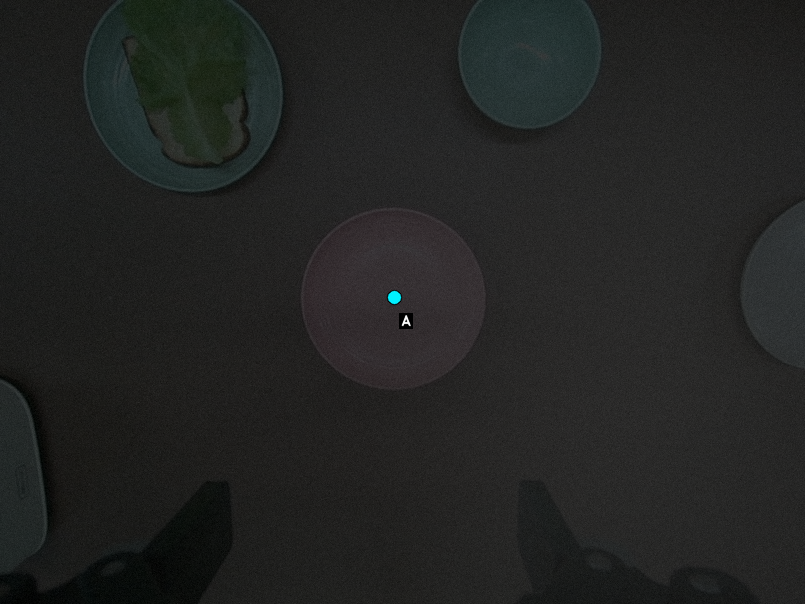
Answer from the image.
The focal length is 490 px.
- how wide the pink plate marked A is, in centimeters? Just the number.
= 19.7
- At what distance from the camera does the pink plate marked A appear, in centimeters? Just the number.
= 54.3
